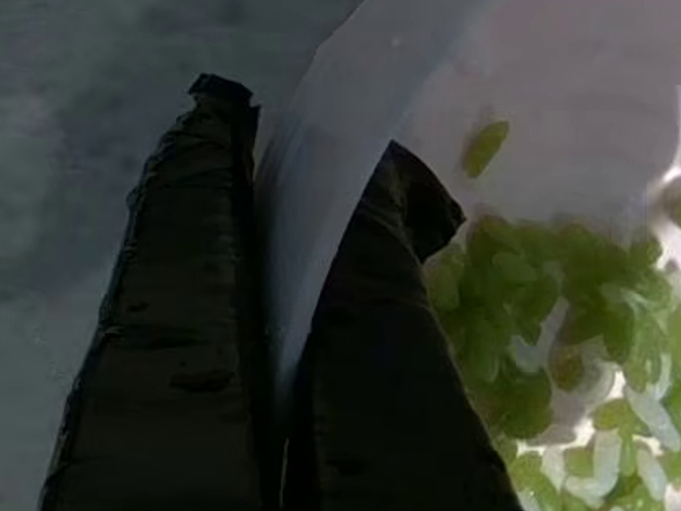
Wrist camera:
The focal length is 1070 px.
In this image, is the surface at (40, 139) over 7 centimeters away from the camera?
A. Yes
B. No
Answer: A. Yes
Give me the depth of the surface at (69, 186).
A. 23.5 centimeters
B. 16.3 centimeters
C. 33.9 centimeters
D. 11.3 centimeters
Answer: B. 16.3 centimeters
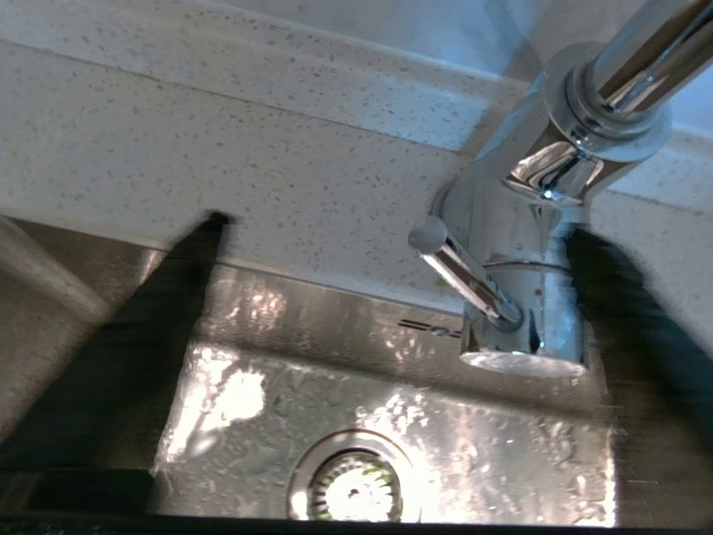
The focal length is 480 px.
In this image, is the surface at (331, 284) over 40 centimeters away from the camera?
A. No
B. Yes
Answer: A. No
Give me the depth of the surface at (289, 117).
A. 25.7 centimeters
B. 39.2 centimeters
C. 16.9 centimeters
Answer: A. 25.7 centimeters
